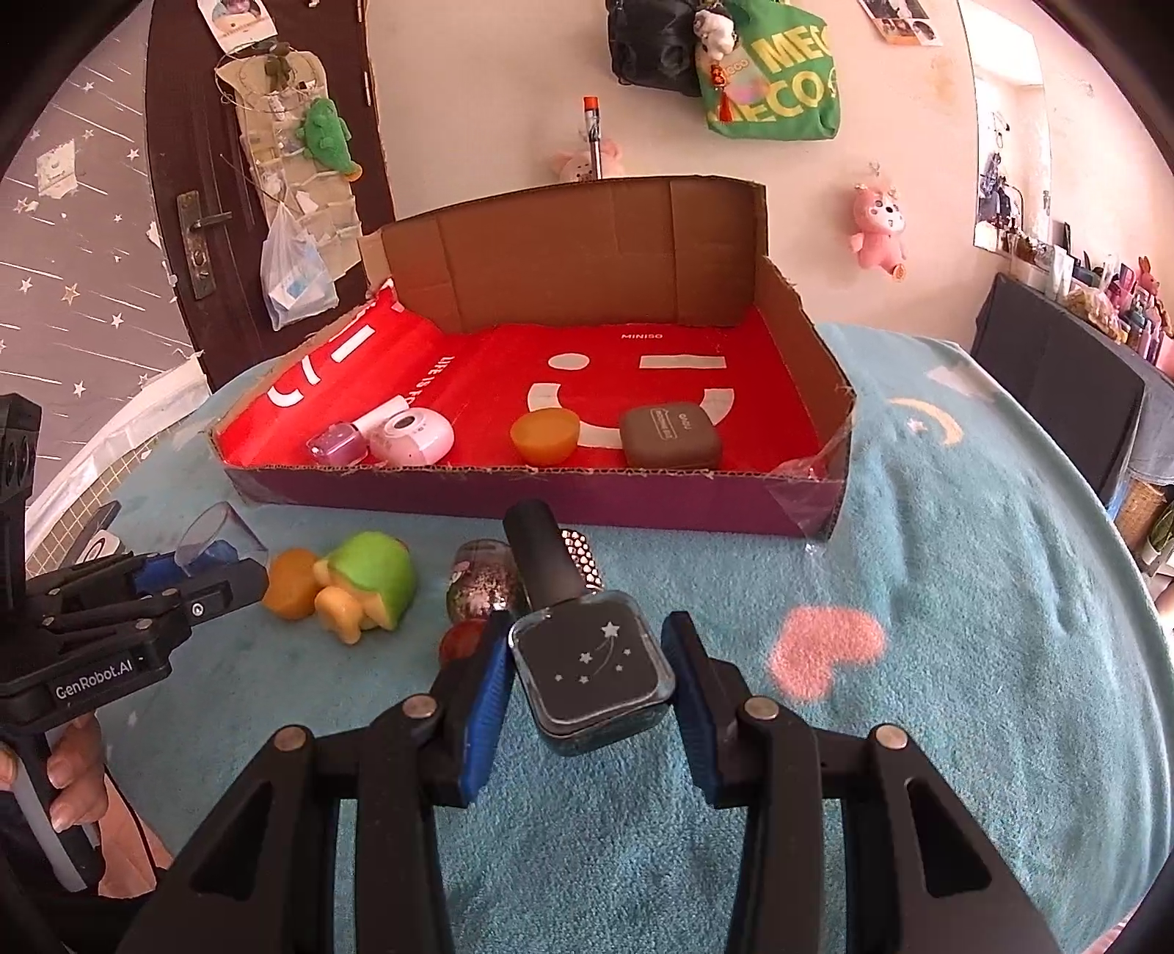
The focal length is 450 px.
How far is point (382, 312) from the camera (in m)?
0.379
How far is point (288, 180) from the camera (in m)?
0.686
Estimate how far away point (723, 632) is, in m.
0.157
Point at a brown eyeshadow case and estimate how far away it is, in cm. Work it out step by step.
Pixel: (674, 435)
Endpoints: (621, 435), (718, 435)
Apparent span = 718 − 621 = 97 px
Actual span ≈ 4.9 cm
Depth = focal length × actual span ÷ apparent span = 450 × 4.9 ÷ 97 = 22.7 cm
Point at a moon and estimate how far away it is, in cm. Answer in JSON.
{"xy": [952, 435], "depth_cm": 23.2}
